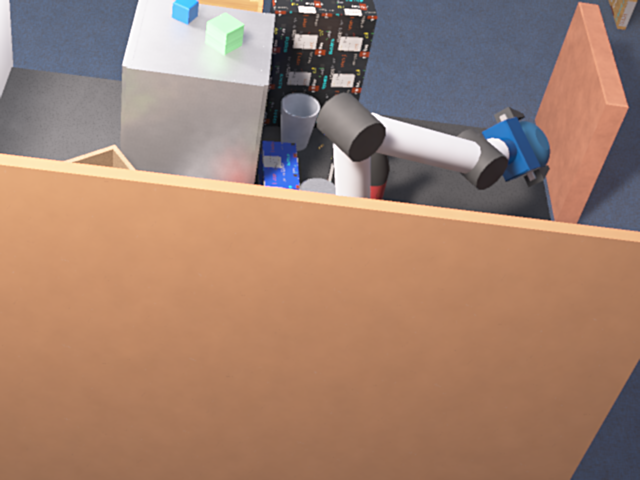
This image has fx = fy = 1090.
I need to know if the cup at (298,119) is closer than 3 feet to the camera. No
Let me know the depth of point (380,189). Looks like 6.5 feet.
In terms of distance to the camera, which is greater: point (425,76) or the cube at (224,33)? It's point (425,76).
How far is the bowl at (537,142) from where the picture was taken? The bowl at (537,142) sits about 6.6 feet away.
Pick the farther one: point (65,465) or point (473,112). Point (473,112) is farther.
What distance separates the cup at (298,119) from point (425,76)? Around 6.5 feet.
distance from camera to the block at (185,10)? About 6.1 feet.
